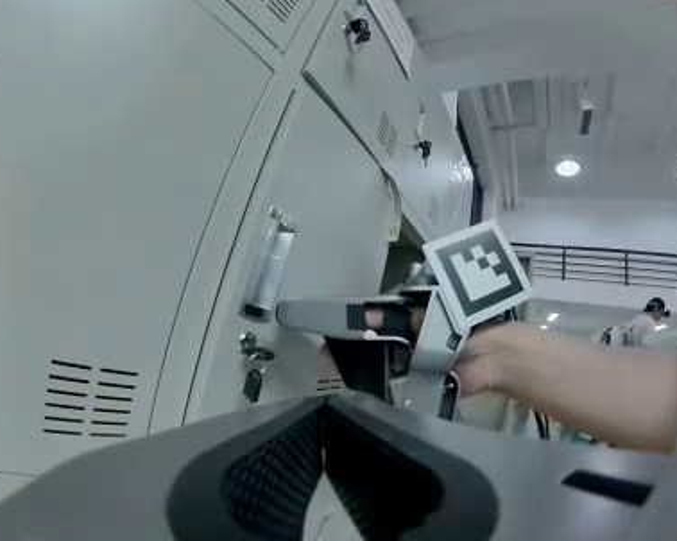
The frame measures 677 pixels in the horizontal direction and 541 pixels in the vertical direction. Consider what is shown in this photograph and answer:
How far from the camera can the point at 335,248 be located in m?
0.359

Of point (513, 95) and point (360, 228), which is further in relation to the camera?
point (513, 95)

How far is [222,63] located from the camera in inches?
7.95

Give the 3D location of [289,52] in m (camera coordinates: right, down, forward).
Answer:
(-0.054, -0.256, 0.261)

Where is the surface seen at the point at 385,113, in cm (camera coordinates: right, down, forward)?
(8.8, -28.2, 44.4)

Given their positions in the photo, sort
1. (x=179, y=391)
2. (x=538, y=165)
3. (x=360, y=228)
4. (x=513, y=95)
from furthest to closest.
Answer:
(x=538, y=165)
(x=513, y=95)
(x=360, y=228)
(x=179, y=391)

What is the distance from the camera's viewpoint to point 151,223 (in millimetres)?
176

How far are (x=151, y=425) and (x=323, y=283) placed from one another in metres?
0.243

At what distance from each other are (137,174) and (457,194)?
1.030m

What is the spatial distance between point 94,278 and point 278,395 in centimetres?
22.8

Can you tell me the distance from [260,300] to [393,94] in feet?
1.514

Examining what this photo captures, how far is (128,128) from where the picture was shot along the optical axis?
15.1 cm

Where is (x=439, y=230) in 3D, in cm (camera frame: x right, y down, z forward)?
(28.8, -11.4, 74.2)

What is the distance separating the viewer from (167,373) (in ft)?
0.633

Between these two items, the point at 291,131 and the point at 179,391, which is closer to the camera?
the point at 179,391

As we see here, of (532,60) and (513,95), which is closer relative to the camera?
(532,60)

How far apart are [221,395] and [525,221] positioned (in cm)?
710.6

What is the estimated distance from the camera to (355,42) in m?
0.315

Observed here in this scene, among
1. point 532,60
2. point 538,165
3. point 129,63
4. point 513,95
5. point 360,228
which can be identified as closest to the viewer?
point 129,63

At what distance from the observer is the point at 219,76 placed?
20.2 centimetres

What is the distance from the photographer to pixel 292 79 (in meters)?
0.271

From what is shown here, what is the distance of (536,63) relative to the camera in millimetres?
1051

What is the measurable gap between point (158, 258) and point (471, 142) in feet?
17.662
